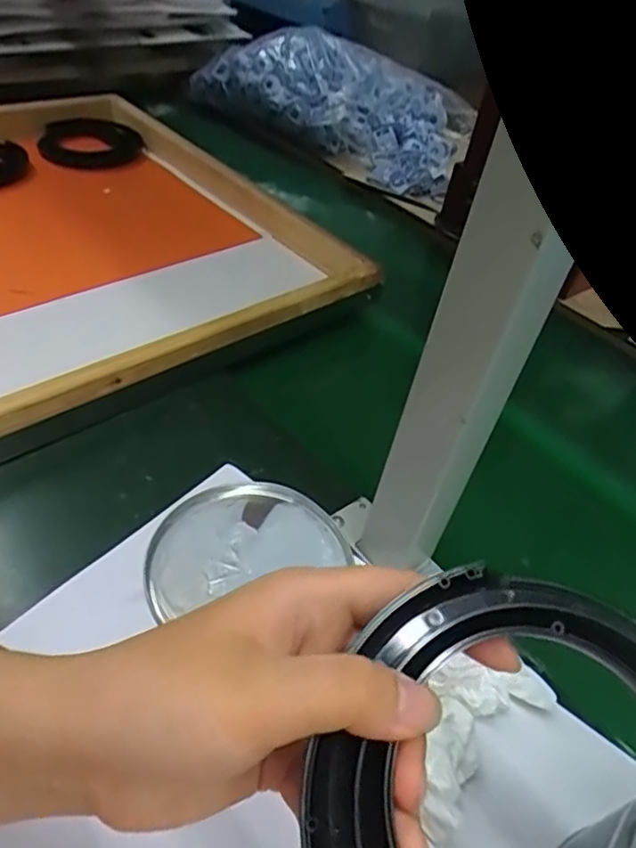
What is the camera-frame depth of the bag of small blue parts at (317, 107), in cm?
89.2
